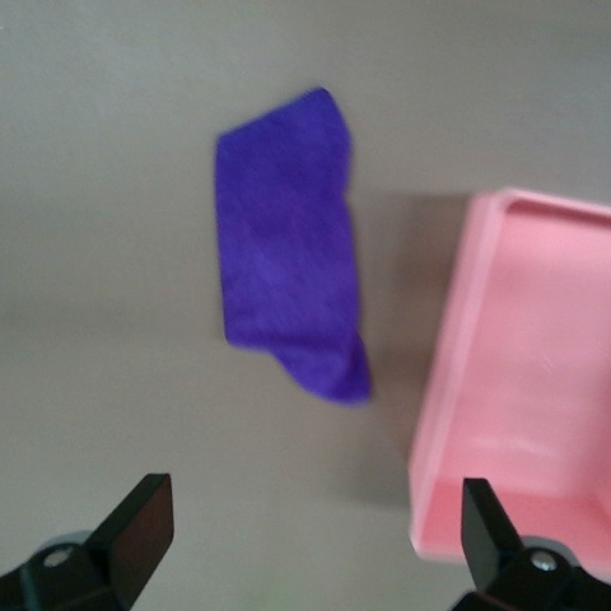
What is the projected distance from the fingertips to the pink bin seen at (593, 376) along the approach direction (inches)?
12.8

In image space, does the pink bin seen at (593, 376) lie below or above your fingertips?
Above

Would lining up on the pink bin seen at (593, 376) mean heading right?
Yes

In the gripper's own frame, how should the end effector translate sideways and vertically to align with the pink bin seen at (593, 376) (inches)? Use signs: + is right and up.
10.1, -1.9

